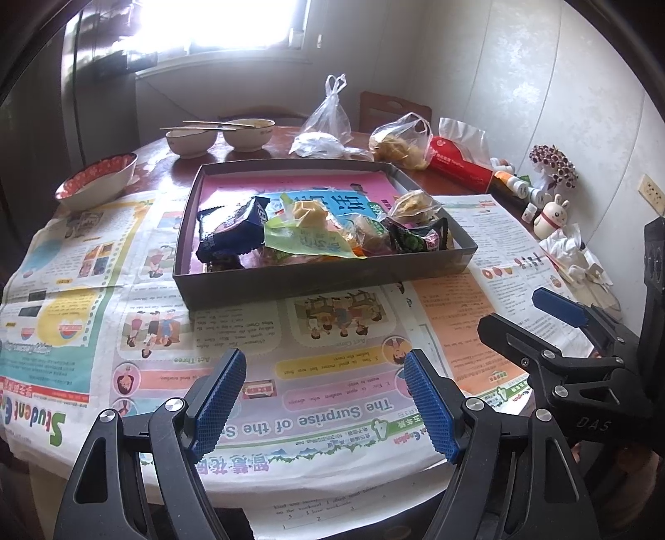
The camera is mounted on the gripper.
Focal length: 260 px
Query: Is the point at x=500, y=141 nearer to the point the photo was taken from than the point at x=543, y=218? True or false?
Result: false
Query: What's the range from the camera to the point at x=215, y=472, in meters?
Result: The photo places the point at x=215, y=472 at a depth of 0.112 metres.
Query: Which is at less depth: the point at x=332, y=423 or the point at x=228, y=273?
Result: Depth-wise, of the point at x=332, y=423 and the point at x=228, y=273, the nearer is the point at x=332, y=423.
Query: The point at x=500, y=141 from the point at x=228, y=273, distance, in meters?
Result: The actual distance between the point at x=500, y=141 and the point at x=228, y=273 is close to 1.144 metres.
Query: What's the distance to the point at x=522, y=395 from the camera position, in meters?
Result: The point at x=522, y=395 appears at a camera distance of 0.167 metres.
Query: i need the depth for the point at x=487, y=266
(in meters)
Result: The range from the camera to the point at x=487, y=266 is 0.301 metres.
